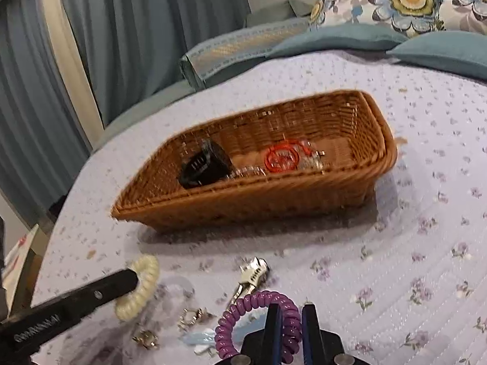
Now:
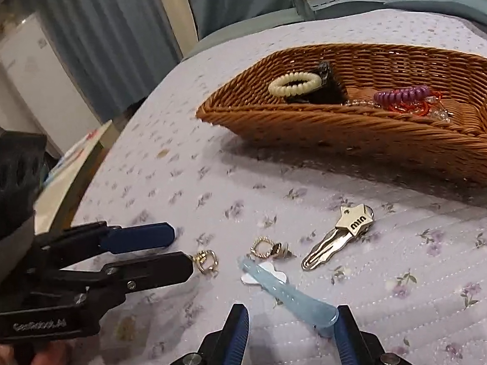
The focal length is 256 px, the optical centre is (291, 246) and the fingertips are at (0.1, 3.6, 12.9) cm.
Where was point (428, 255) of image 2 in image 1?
[320, 281]
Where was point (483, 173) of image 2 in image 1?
[352, 197]
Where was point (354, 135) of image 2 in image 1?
[238, 204]
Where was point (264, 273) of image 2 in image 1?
[196, 335]
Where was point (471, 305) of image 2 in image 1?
[367, 307]
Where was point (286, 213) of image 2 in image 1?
[200, 283]
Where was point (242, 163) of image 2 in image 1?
[158, 250]
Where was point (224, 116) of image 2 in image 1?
[133, 213]
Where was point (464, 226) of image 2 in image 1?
[347, 246]
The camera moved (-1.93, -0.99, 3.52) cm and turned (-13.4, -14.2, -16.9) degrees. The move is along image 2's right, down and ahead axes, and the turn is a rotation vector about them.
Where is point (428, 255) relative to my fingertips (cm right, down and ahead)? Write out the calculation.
In image 1: (320, 281)
Lens distortion: too large to triangulate
Estimated depth ~ 13.4 cm
Right of the camera ~ 8.0 cm
Down from the camera ~ 0.5 cm
Offset = (right, down, depth) - fingertips = (8.0, 0.5, 13.4) - (0.1, 3.6, 12.9) = (7.9, -3.1, 0.5) cm
Would closing now pinch that exact spot? no
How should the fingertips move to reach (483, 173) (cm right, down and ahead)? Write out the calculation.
In image 1: (352, 197)
Lens distortion: too large to triangulate
Estimated depth ~ 12.9 cm
Right of the camera ~ 12.7 cm
Down from the camera ~ -4.8 cm
Offset = (right, down, depth) - fingertips = (12.7, -4.8, 12.9) - (0.1, 3.6, 12.9) = (12.6, -8.4, 0.0) cm
Would closing now pinch that exact spot? no
